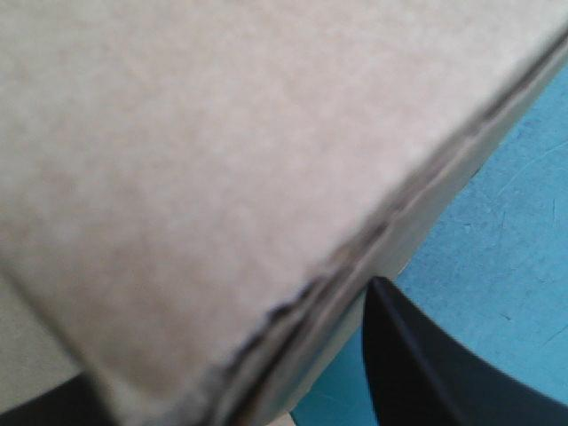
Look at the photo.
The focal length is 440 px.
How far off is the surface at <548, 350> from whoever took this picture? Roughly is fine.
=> approx. 0.22 m
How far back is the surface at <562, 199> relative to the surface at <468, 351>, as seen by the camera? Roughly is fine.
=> approx. 0.16 m
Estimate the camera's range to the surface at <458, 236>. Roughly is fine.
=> approx. 0.24 m
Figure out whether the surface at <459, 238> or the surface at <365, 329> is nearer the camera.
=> the surface at <365, 329>
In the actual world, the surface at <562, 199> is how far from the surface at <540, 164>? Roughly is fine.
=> approx. 0.02 m
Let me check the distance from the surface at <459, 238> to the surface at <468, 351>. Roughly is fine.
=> approx. 0.17 m
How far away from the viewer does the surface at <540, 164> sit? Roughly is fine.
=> approx. 0.25 m
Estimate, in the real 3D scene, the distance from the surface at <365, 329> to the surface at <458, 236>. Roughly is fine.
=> approx. 0.15 m
